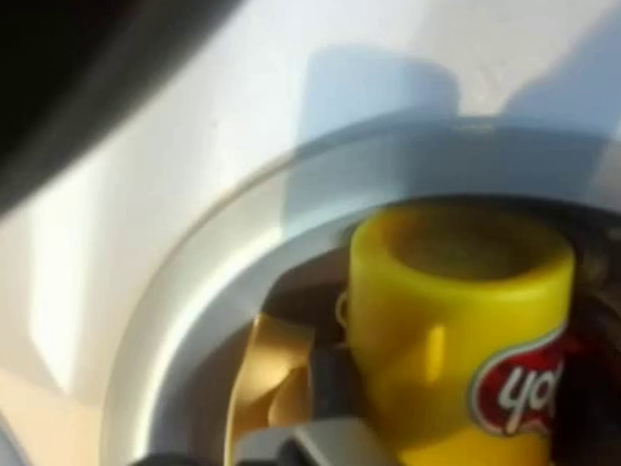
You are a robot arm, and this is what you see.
the spot at pixel (301, 51) camera distance - 6 inches
distance camera to the spot at pixel (221, 228) - 6 inches
line length the spot at pixel (616, 221) to the spot at pixel (301, 51) - 2 inches
the spot at pixel (591, 170)–the spot at pixel (103, 189) distance - 3 inches
farther target (the spot at pixel (103, 189), the spot at pixel (616, 221)) - The spot at pixel (103, 189)
camera-to-spot at pixel (286, 367) distance - 7 inches
sensor-to-spot at pixel (600, 180) distance - 5 inches
the spot at pixel (591, 170) depth - 5 inches
